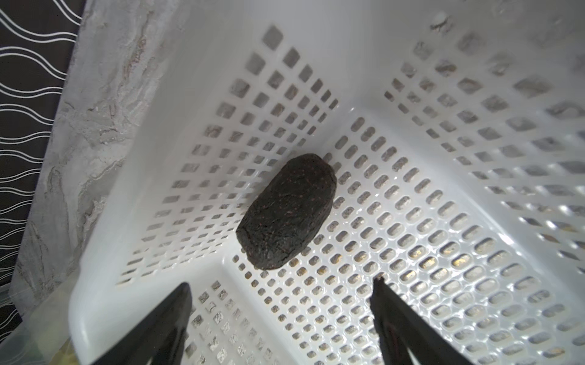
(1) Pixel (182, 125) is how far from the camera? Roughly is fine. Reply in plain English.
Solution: 0.08 m.
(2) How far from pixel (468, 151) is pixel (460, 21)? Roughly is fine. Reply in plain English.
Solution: My estimate is 0.07 m.
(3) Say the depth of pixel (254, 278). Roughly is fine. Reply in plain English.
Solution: 0.20 m, roughly.
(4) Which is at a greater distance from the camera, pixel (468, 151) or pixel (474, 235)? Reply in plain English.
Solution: Pixel (474, 235) lies farther out.
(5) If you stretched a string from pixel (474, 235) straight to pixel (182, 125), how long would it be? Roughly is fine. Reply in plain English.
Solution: 0.17 m
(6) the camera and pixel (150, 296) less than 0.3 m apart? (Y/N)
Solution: Y
